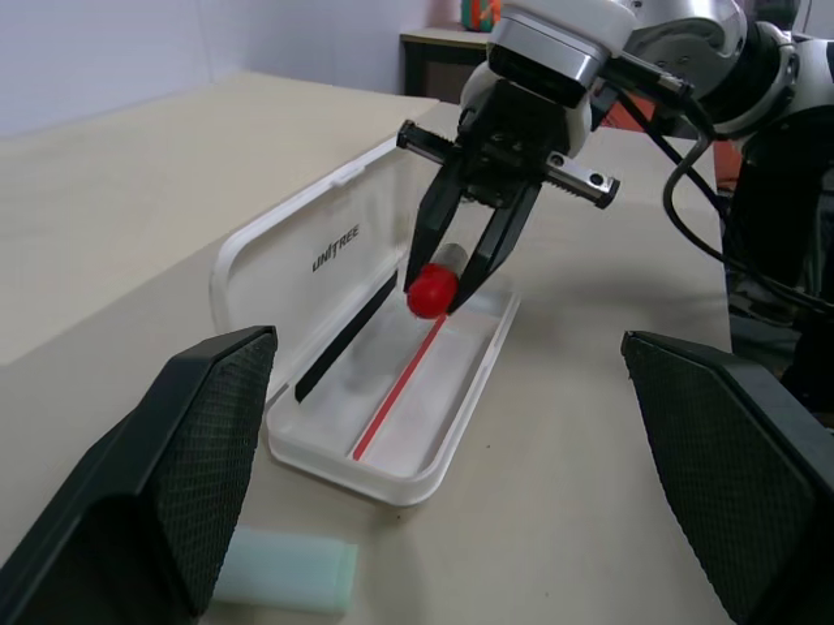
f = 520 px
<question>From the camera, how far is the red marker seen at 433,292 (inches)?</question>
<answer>I'd estimate 8.9 inches.</answer>
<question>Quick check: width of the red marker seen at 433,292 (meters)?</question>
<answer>Close to 0.019 meters.</answer>
